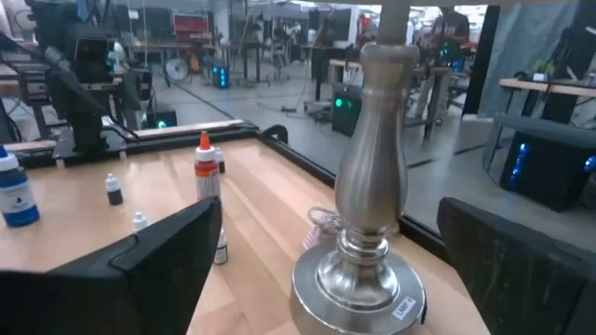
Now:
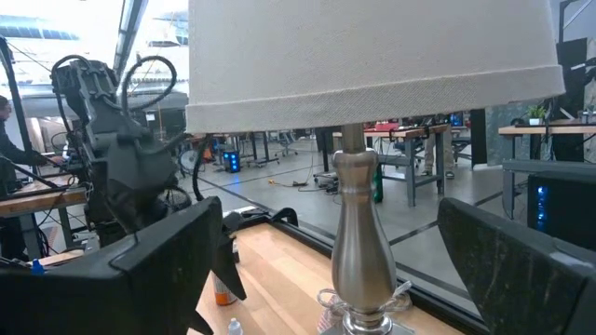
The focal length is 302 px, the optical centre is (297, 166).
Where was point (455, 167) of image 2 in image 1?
[445, 115]
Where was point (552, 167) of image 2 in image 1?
[541, 125]
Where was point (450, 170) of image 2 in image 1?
[440, 116]
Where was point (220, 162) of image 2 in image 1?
[208, 76]
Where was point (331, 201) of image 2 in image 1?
[318, 131]
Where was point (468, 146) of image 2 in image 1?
[463, 95]
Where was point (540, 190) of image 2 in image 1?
[522, 146]
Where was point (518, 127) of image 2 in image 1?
[520, 81]
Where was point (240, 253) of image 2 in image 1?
[226, 164]
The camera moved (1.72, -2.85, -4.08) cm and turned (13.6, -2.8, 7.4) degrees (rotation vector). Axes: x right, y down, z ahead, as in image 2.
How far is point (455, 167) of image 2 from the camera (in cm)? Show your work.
Same point in image 1: (445, 115)
Lens distortion: small
Without the rotation = (445, 115) rotated by (-13.6, 2.8, -7.4) degrees = (457, 167)
Disparity in x = 457 - 455 = 2 px, too small to triangulate
Depth ≈ 474.0 cm
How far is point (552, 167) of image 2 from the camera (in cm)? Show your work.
Same point in image 1: (541, 125)
Lens distortion: small
Without the rotation = (541, 125) rotated by (-13.6, 2.8, -7.4) degrees = (559, 164)
Disparity in x = 559 - 552 = 7 px, too small to triangulate
Depth ≈ 239.9 cm
